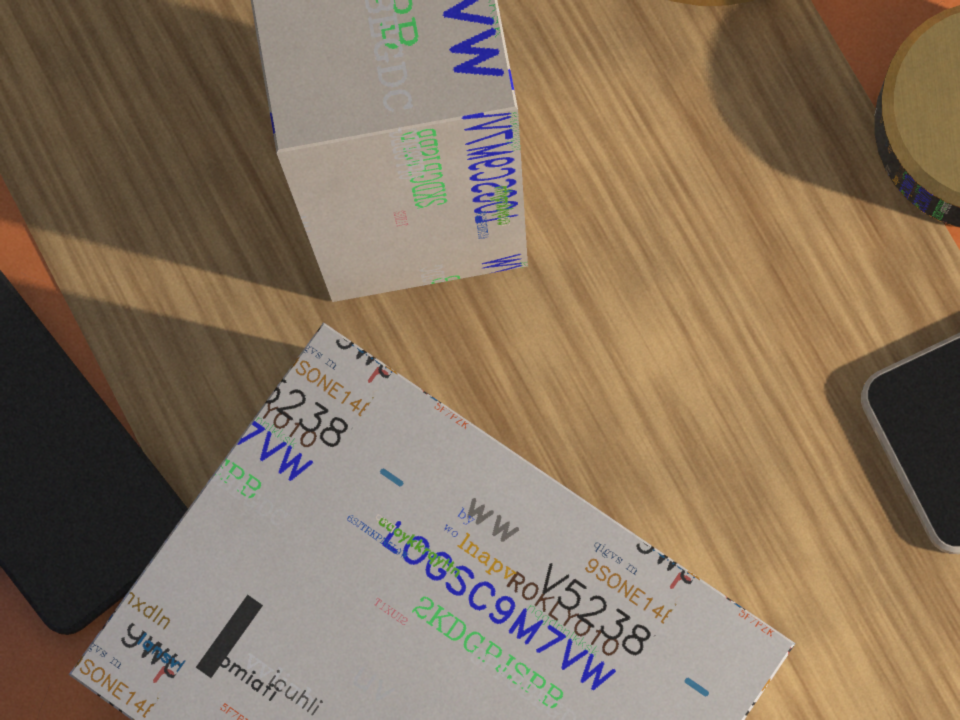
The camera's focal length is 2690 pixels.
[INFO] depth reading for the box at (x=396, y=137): 86 cm
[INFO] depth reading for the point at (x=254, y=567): 98 cm
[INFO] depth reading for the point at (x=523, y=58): 107 cm
